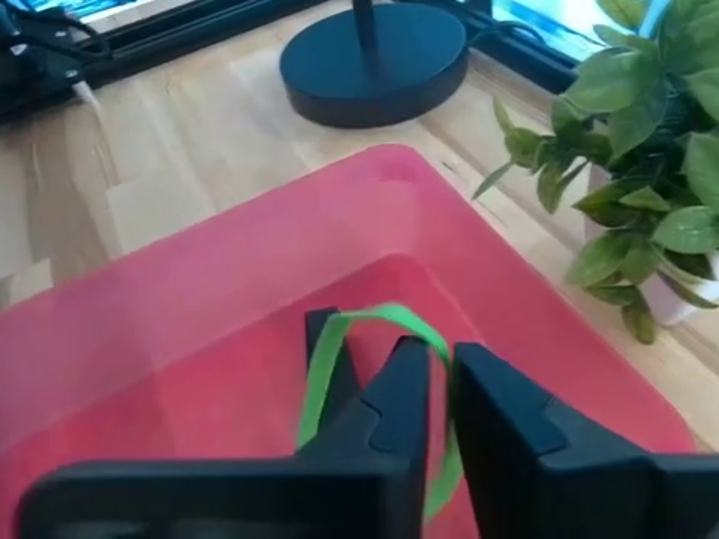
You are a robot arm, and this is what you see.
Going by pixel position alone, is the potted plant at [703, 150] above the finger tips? Yes.
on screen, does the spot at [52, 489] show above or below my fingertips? Below.
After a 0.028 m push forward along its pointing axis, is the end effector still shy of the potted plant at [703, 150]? Yes.
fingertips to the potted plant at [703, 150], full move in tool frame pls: 0.076 m to the right, then 0.040 m up, then 0.045 m forward.
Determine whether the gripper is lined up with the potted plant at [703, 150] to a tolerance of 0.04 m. No.
